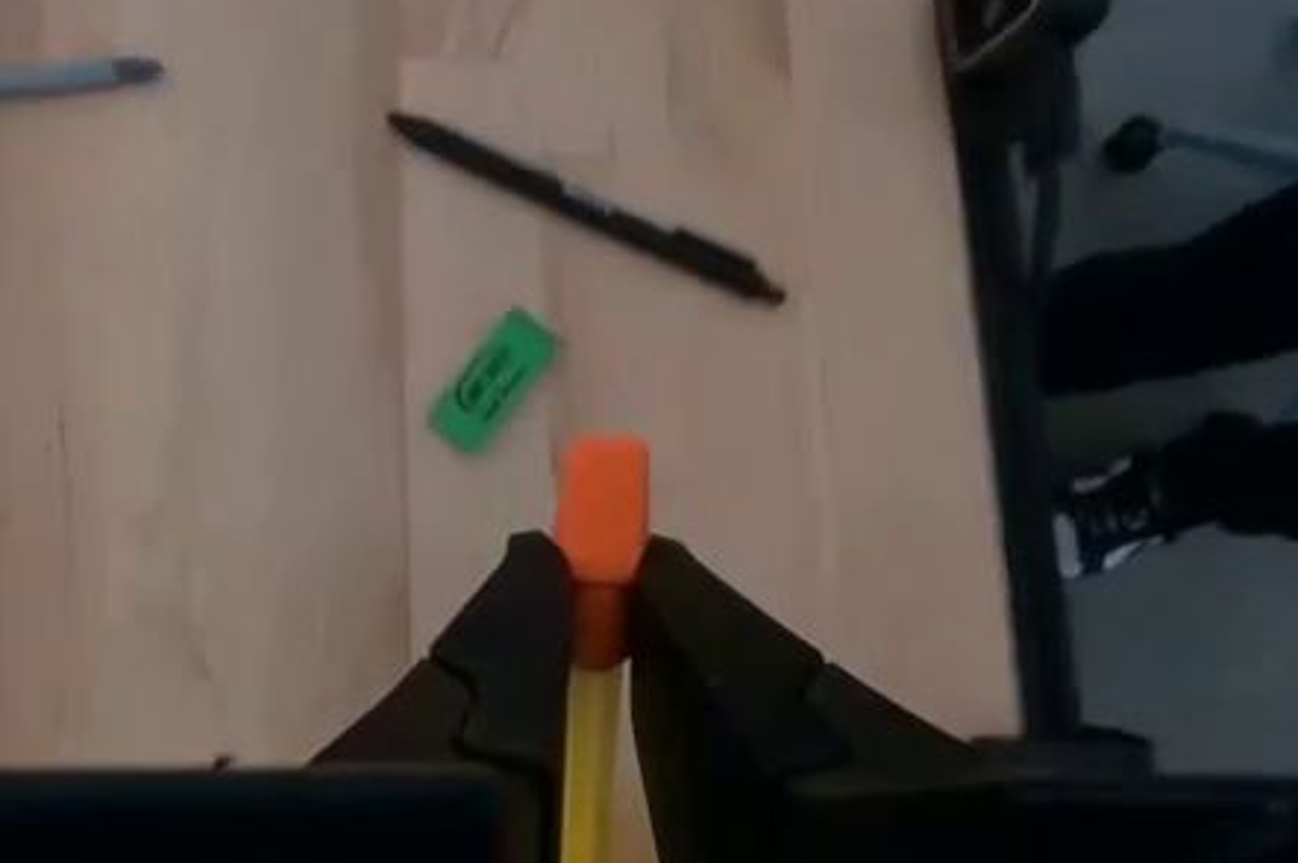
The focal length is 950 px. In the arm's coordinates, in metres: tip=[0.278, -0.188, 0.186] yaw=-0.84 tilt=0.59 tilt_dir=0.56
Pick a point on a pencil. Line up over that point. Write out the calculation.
Pencil: pixel (597, 594)
Going straight down, the gripper lands at: (483, 629)
Gap right in the picture ≈ -0.003 m
Gap up in the picture ≈ -0.002 m
Picture right, in the arm's axes = (cos(yaw), sin(yaw)) = (cos(-0.84), sin(-0.84)) = (0.667, -0.745)
Picture up, in the arm's axes = (-sin(yaw), cos(yaw)) = (0.745, 0.667)
Move = gap right * picture right + gap up * picture up = -0.003 * (0.667, -0.745) + (-0.002) * (0.745, 0.667) = (-0.003, 0.001) m
Target = tip + move = (0.278, -0.188) + (-0.003, 0.001) = (0.275, -0.187) m
Distance to move = sqrt((-0.003)^2 + 0.001^2) = 0.003 m
Lined up already (within 0.02 m)? 0.003 < 0.02, so yes
